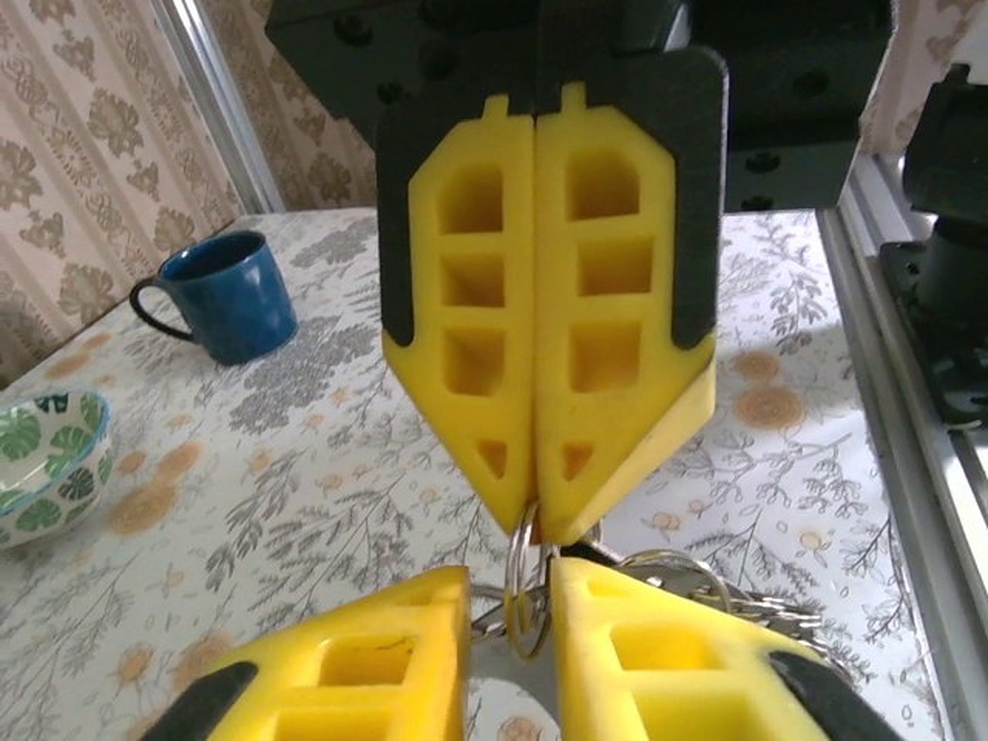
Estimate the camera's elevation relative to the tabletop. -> It's 259 mm up.
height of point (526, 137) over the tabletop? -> Its height is 234 mm.
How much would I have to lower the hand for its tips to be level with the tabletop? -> The tips are 176 mm up.
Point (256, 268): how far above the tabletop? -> It's 74 mm up.
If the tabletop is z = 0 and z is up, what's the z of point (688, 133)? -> It's 232 mm up.
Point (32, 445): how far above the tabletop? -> It's 30 mm up.
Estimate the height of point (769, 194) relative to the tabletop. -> It's 203 mm up.
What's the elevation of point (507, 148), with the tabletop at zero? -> Its height is 232 mm.
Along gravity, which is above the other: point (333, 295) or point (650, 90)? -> Point (650, 90) is higher.
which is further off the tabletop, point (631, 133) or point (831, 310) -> Point (631, 133) is higher.
